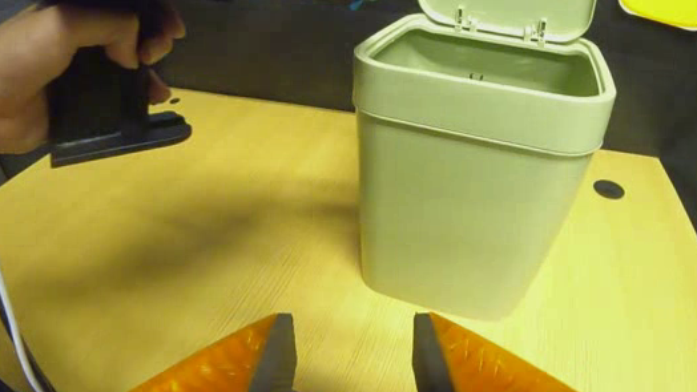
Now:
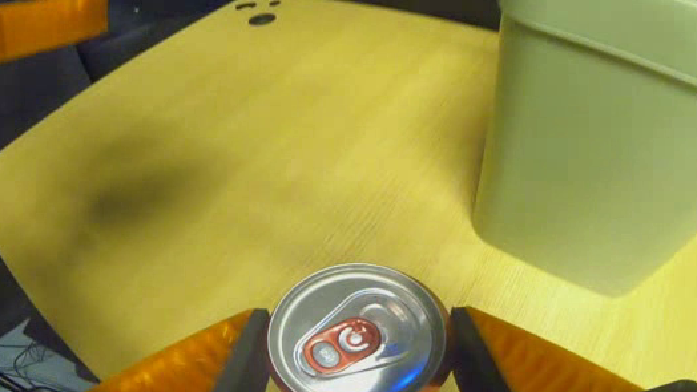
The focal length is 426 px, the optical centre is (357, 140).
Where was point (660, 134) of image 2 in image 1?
[487, 184]
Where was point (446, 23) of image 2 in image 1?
[329, 112]
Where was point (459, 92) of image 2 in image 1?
[344, 170]
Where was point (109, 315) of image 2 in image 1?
[65, 376]
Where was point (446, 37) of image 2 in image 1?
[330, 125]
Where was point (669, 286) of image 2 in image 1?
[549, 307]
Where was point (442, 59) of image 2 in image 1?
[328, 144]
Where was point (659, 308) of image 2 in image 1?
[542, 326]
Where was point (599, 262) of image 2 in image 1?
[471, 293]
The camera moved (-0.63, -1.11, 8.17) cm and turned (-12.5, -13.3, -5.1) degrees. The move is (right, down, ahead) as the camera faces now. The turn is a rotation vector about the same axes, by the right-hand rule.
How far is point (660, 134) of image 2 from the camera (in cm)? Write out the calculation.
Match in image 1: (487, 184)
Lens distortion: too large to triangulate
Depth by eye ≈ 19.5 cm
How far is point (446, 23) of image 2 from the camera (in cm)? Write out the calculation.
Match in image 1: (329, 112)
Lens distortion: too large to triangulate
Depth by eye ≈ 69.4 cm
